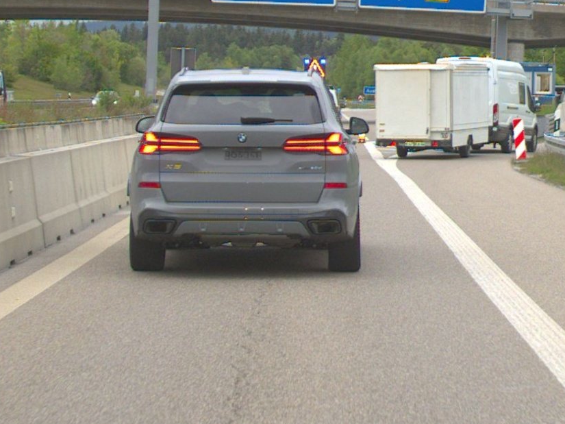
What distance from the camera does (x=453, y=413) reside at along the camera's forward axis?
37.2ft

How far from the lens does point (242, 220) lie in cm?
1885

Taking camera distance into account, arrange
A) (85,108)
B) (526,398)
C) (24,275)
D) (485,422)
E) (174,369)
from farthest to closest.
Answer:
(85,108)
(24,275)
(174,369)
(526,398)
(485,422)

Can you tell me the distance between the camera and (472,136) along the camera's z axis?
5958cm

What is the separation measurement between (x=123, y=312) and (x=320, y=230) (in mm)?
2953

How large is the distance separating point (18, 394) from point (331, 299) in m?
5.96

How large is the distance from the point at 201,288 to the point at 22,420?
24.5 ft

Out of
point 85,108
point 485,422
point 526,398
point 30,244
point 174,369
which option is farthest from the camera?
point 85,108

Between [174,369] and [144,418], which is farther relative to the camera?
[174,369]

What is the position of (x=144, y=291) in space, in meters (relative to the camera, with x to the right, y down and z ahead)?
(-1.07, 0.61, 18.31)

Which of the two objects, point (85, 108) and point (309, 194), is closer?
point (309, 194)

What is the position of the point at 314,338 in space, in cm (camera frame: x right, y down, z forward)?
(20, 79, 1477)

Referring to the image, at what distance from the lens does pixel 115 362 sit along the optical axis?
13440 mm

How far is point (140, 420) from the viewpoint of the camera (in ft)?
36.7

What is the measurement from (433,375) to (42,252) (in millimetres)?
9123

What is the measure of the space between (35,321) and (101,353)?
194 cm

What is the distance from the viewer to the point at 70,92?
62833 millimetres

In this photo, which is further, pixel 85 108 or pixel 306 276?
pixel 85 108

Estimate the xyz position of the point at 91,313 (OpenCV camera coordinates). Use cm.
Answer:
(-132, 69, 1635)

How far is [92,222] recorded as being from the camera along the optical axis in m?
25.8

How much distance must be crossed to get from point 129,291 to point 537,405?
7.06 metres

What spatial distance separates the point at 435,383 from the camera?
12509mm

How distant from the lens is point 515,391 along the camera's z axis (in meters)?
12.3
